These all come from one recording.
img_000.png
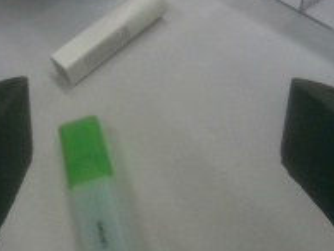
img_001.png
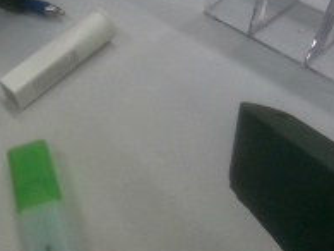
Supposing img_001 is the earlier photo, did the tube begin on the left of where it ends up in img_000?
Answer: yes
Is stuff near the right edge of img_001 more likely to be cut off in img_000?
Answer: yes
